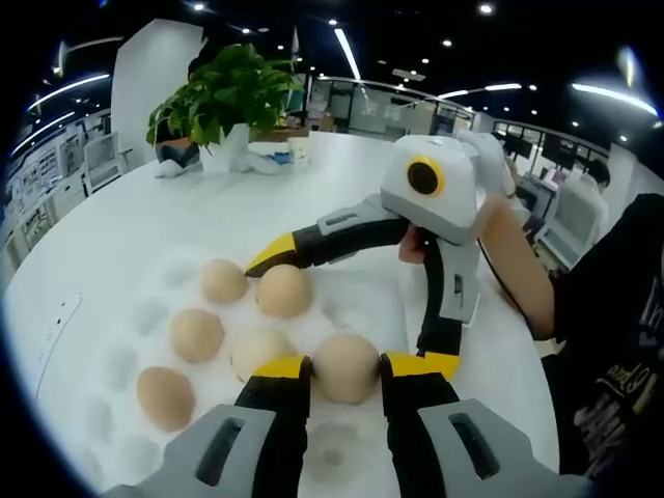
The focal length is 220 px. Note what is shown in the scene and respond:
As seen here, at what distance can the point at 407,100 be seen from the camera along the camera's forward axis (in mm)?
4377

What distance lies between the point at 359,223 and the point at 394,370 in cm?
11.8

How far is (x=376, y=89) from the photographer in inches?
169.51

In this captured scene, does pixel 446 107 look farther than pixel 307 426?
Yes

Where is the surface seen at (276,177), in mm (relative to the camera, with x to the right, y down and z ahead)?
(-150, -175, 479)

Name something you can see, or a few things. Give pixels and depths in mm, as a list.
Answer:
- white foam egg tray (365,302): 169 mm
- potted plant (223,99): 315 mm

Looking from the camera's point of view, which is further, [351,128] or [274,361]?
[351,128]

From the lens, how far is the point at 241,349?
0.115 meters

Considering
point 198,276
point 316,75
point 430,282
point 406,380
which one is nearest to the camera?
point 406,380

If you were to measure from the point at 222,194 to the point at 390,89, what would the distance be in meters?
5.679

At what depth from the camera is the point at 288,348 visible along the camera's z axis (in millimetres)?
121

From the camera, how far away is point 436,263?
14.3 centimetres

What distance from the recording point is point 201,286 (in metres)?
0.145

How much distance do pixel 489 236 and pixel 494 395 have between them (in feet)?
0.562

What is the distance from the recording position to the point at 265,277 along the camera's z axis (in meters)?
0.154

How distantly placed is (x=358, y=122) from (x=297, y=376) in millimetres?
5843

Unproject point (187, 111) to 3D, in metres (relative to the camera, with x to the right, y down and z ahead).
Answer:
(-0.367, -0.338, 0.347)

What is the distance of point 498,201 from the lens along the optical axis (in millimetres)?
183
